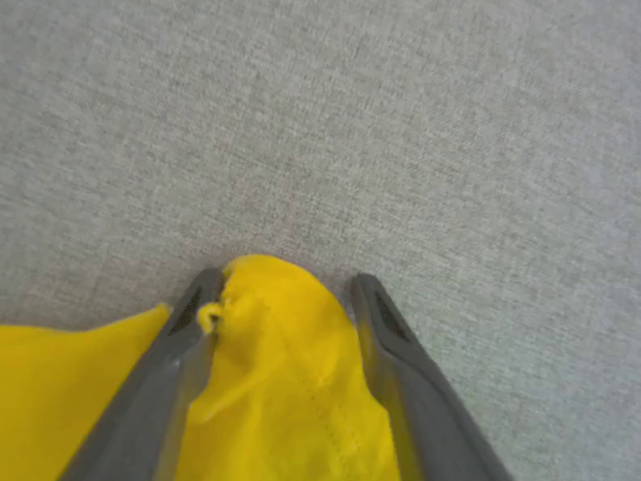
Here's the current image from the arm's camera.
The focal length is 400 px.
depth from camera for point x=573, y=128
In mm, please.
124 millimeters
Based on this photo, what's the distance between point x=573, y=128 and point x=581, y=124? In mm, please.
3 millimeters
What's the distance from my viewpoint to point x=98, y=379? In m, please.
0.088 meters
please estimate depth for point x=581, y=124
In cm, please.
12.5 centimeters
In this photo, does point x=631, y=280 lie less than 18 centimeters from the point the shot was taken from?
yes
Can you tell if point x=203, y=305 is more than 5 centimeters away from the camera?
yes
